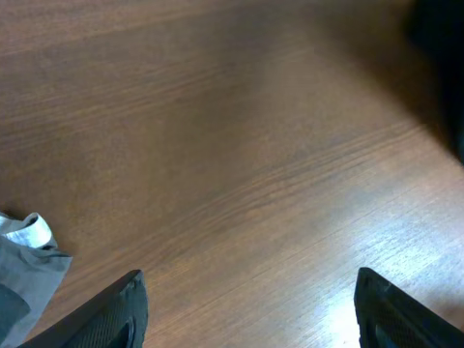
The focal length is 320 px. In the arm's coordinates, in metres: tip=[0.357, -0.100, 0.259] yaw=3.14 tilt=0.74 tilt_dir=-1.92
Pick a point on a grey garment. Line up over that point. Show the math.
Grey garment: pixel (27, 269)
Spot straight below the gripper: (179, 258)
Gap right in the picture ≈ -0.133 m
Gap up in the picture ≈ -0.008 m
Picture right, in the arm's axes = (cos(yaw), sin(yaw)) = (cos(3.14), sin(3.14)) = (-1.000, 0.002)
Picture up, in the arm's axes = (-sin(yaw), cos(yaw)) = (-0.002, -1.000)
Move = gap right * picture right + gap up * picture up = -0.133 * (-1.000, 0.002) + (-0.008) * (-0.002, -1.000) = (0.133, 0.008) m
New position = tip + move = (0.357, -0.100) + (0.133, 0.008) = (0.490, -0.092) m
Distance to move = sqrt(0.133^2 + 0.008^2) = 0.133 m
Already lined up (within 0.02 m)? 0.133 >= 0.02, so no
